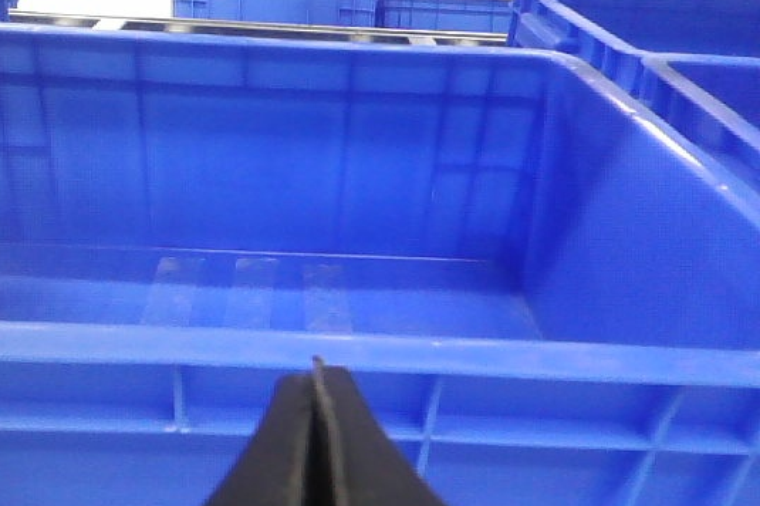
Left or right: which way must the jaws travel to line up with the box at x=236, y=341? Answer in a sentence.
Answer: To line up with the box at x=236, y=341, the gripper must shift left.
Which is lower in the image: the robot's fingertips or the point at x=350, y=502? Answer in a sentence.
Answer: In the image, the point at x=350, y=502 appears lower than the robot's fingertips.
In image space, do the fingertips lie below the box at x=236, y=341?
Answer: Yes.
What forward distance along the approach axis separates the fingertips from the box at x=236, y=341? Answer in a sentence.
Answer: Measured along the approach axis, the fingertips are short of the box at x=236, y=341 by 0.050 meters.
